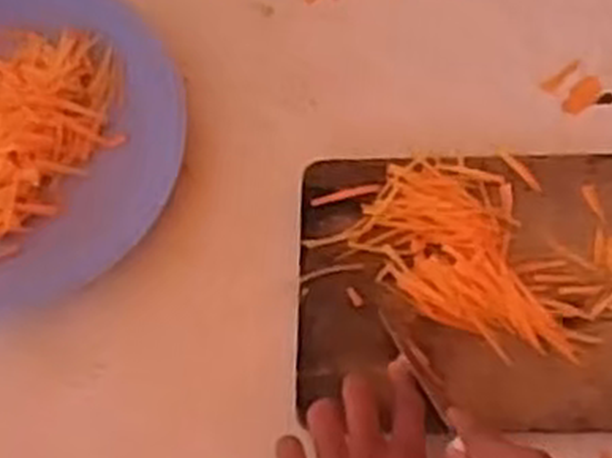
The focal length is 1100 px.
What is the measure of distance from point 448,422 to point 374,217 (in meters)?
0.135

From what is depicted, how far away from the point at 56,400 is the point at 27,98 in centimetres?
18.8

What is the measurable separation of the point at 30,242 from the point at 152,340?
0.330ft

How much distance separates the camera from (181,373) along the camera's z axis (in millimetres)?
683

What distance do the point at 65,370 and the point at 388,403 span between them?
0.676 ft

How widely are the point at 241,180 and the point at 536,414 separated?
0.769ft

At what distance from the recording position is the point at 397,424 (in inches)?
23.95

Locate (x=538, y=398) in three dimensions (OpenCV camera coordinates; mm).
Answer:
(134, 98, 632)

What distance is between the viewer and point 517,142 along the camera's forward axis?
0.690 meters

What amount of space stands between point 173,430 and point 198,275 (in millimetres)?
94

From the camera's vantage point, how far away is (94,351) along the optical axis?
0.696 meters

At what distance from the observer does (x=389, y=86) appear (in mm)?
717

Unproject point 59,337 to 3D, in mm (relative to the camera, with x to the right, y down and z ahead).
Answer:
(-150, 66, 700)

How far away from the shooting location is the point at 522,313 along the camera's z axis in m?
0.643

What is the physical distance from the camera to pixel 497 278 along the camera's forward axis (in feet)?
2.127

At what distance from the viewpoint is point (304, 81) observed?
72.6 cm

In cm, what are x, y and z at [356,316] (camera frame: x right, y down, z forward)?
(3.1, 5.2, 66.2)

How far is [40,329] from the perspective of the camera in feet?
2.305
